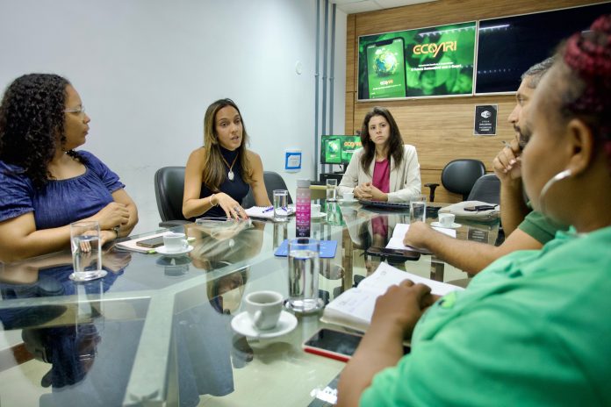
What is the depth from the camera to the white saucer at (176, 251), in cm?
139.2
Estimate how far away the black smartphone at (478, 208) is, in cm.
210.9
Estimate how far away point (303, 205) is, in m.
1.588
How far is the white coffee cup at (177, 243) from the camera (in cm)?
141.6
